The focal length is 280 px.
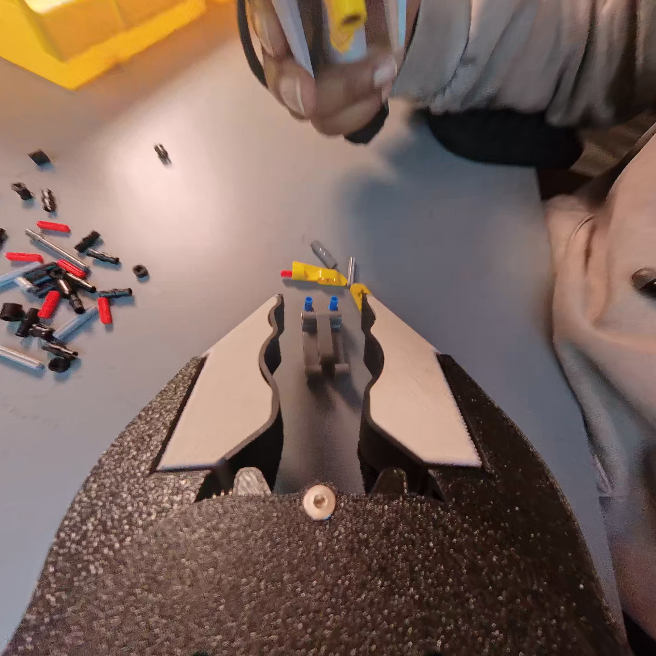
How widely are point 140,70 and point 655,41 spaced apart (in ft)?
1.379

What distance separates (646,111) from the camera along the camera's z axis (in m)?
0.256

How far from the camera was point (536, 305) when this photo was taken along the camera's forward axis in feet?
0.720

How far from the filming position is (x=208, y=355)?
9.5 cm

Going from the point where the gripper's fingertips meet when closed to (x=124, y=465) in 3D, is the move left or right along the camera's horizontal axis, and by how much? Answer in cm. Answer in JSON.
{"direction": "left", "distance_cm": 4.6}

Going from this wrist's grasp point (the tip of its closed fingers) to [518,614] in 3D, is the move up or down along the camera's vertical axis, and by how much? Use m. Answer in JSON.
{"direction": "down", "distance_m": 0.056}

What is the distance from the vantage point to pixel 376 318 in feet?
0.379

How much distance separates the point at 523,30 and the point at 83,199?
349 millimetres

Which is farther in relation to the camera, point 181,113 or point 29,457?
point 181,113

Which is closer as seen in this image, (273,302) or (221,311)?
(273,302)

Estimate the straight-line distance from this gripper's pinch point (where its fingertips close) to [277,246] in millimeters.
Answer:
74

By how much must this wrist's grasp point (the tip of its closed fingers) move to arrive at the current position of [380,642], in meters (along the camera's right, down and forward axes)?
(0.007, 0.057, -0.115)

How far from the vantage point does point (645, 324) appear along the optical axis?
162mm

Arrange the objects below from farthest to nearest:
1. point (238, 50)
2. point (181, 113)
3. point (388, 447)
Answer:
point (238, 50) > point (181, 113) > point (388, 447)

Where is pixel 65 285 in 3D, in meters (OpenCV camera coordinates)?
(-0.148, -0.024, 0.155)

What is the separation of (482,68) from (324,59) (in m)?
0.162

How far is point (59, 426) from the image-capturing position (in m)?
0.134

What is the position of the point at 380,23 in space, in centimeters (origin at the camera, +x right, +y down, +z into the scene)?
(2.8, -16.1, 14.6)

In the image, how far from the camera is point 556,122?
276mm

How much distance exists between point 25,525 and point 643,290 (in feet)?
1.123

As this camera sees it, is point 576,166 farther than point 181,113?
Yes

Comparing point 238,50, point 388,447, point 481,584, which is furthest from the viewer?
point 238,50

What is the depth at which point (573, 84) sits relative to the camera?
248 mm

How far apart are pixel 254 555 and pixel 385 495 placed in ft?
0.085

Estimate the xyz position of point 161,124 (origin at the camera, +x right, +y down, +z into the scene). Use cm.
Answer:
(-13.5, -16.6, 22.4)

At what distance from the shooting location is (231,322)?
0.561 feet

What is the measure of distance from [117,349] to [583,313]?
0.977 feet
